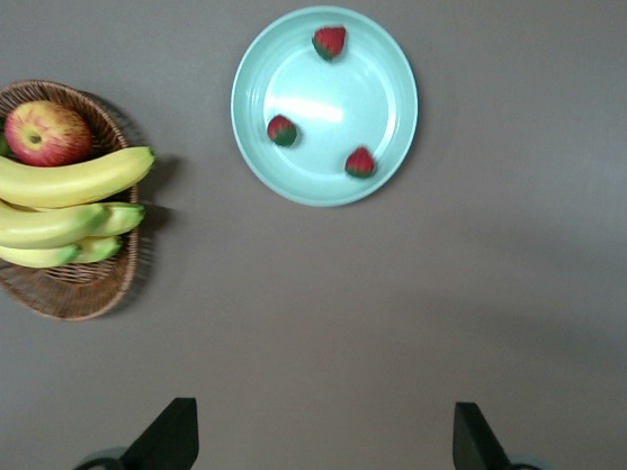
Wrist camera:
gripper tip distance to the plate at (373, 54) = 40.1 cm
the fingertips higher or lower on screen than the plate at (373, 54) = lower
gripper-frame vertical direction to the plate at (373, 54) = up
